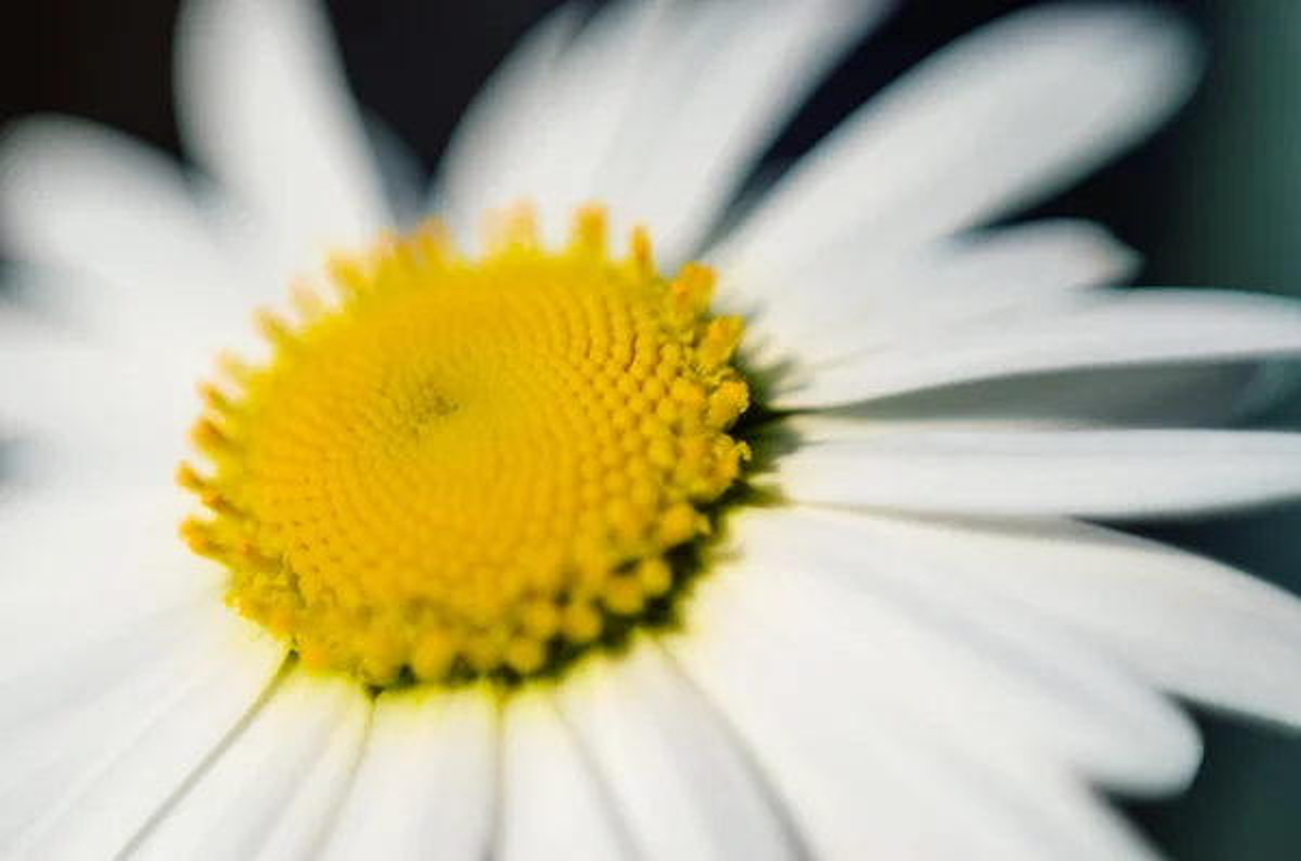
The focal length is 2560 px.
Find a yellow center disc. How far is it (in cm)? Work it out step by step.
Pixel: (471, 454)
Edges: (202, 554), (731, 354)
Span in the image = sqrt((731 - 202)^2 + (554 - 354)^2) = 566 px
Real span: about 1.5 cm
Distance from the camera = focal length * real span / span in the image = 2560 * 1.5 / 566 = 6.8 cm
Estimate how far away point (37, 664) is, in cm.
6.9
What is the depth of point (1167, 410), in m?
0.07
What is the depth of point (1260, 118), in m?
0.09
